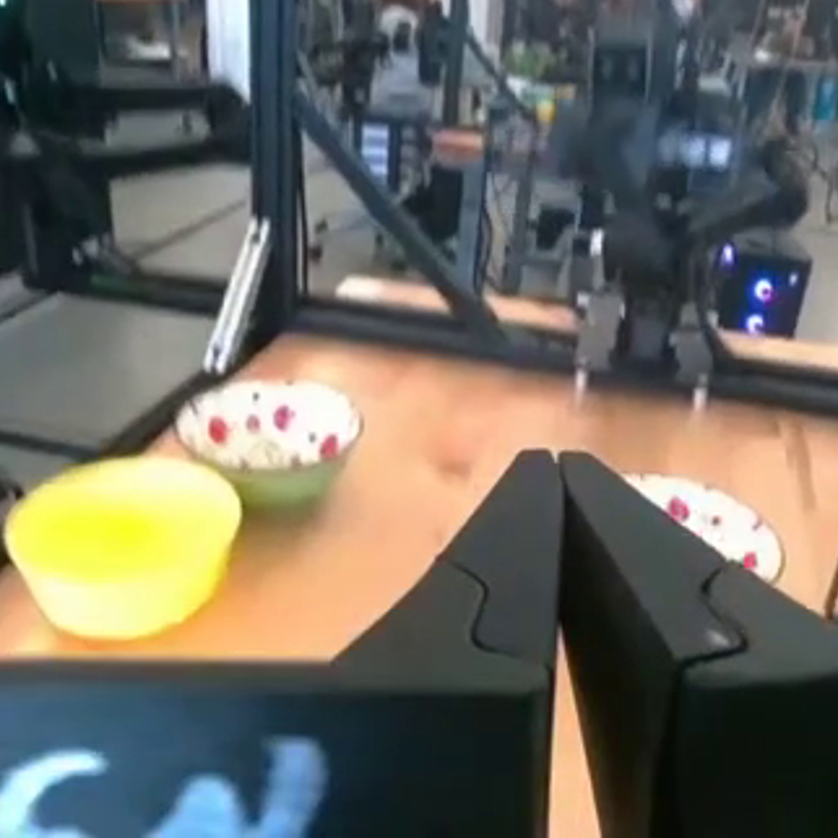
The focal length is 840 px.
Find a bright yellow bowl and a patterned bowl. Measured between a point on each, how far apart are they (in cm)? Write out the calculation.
Bright yellow bowl: at (123, 527), depth ≈ 49.8 cm
Patterned bowl: at (274, 433), depth ≈ 60.4 cm
Gap in the image plane ≈ 8.1 cm
Depth gap = 60.4 - 49.8 = 10.6 cm
Straight-line distance = √(gap in the image plane² + depth gap²) = √(8.1² + 10.6²) = 13.3 cm
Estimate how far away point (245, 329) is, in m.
0.80
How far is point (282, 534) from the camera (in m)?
0.53
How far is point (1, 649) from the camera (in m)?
0.42
